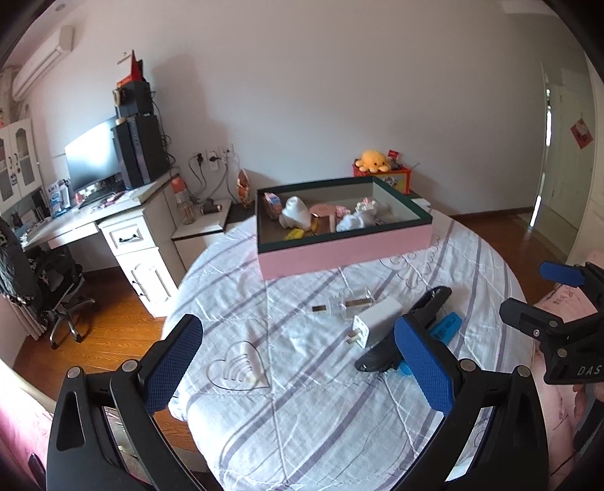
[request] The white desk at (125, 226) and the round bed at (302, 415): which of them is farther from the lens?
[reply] The white desk.
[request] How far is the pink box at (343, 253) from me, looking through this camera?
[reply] 33.2 cm.
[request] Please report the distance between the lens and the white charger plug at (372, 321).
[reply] 21.1 cm.
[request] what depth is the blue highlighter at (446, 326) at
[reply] 21.2 cm.
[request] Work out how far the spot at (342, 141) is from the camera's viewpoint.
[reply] 133.7 cm.
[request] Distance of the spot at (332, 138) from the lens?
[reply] 132.1 cm.
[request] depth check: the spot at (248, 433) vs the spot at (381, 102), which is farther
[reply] The spot at (381, 102).
